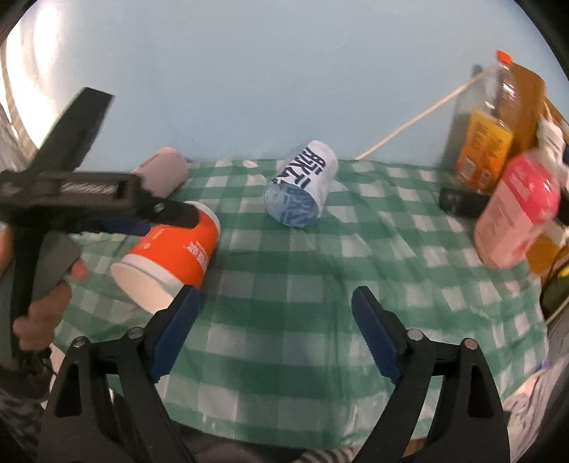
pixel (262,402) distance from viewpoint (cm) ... 14.1
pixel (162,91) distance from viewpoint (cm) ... 28.4
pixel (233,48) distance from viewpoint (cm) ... 23.5
